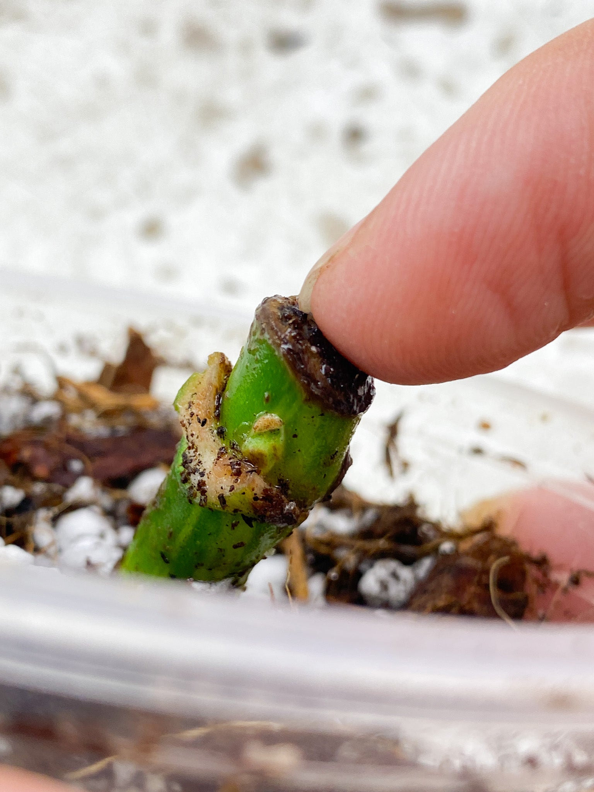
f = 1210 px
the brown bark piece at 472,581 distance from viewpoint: 5.3 in
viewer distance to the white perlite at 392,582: 5.5 in
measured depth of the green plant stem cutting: 4.1 in
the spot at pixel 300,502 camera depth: 4.2 in
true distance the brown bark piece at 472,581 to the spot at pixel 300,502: 1.4 in
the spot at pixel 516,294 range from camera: 4.5 in
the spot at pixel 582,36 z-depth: 4.3 in
